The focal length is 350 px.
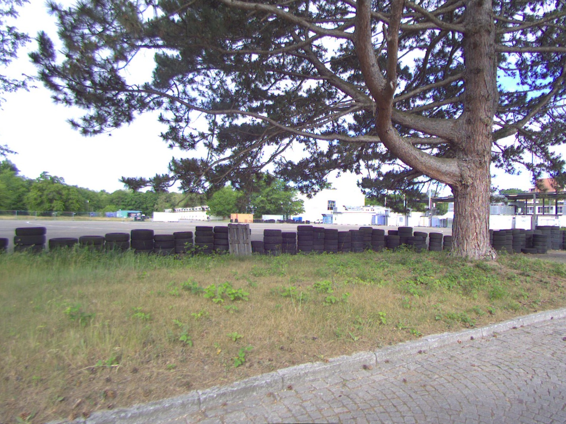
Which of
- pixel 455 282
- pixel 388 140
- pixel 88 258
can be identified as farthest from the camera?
pixel 88 258

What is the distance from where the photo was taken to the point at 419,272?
740cm

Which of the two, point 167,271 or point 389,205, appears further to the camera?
point 389,205

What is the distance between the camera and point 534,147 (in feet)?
42.1

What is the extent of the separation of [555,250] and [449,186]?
10661mm

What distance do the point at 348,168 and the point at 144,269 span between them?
10.7 metres

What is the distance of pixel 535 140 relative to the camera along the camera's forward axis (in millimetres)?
12005

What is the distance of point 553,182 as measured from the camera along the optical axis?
12.1 m

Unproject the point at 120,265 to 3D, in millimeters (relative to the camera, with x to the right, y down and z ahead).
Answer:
(-3806, 1206, 8406)

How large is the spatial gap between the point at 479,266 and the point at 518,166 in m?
8.99

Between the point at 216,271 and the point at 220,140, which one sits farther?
the point at 220,140

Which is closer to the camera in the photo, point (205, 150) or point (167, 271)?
point (167, 271)

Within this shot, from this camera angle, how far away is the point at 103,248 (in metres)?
9.61

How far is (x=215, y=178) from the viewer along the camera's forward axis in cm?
934

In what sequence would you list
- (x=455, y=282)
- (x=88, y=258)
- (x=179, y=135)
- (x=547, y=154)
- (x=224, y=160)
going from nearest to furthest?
(x=455, y=282) < (x=88, y=258) < (x=179, y=135) < (x=224, y=160) < (x=547, y=154)

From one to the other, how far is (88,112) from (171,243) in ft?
13.9

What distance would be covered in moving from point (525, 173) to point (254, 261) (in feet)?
33.9

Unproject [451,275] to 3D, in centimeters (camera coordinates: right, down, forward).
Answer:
(360, 130, 723)

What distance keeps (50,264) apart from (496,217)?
2897 inches

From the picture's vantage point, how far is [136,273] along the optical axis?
6788 millimetres

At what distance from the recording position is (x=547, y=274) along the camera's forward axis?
7644mm

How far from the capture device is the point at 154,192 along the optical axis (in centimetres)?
963

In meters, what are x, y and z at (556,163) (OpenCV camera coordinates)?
(9.93, -1.71, 12.09)
